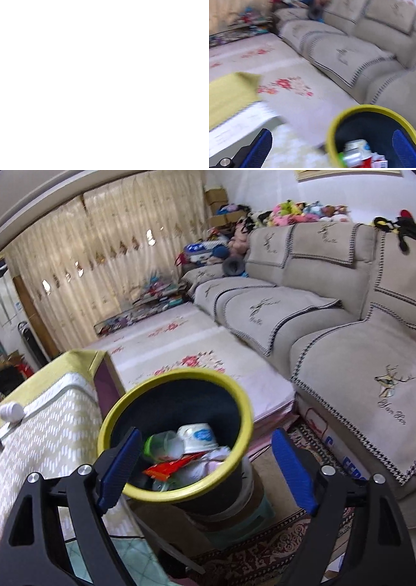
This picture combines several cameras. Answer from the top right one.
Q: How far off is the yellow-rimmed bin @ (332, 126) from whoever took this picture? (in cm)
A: 30.8 cm
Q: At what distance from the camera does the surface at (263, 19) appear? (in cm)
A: 226.1 cm
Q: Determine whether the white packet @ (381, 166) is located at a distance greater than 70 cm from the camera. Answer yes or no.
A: no
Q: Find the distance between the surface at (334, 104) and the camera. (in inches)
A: 41.1 in
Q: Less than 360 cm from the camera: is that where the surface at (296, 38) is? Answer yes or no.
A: yes
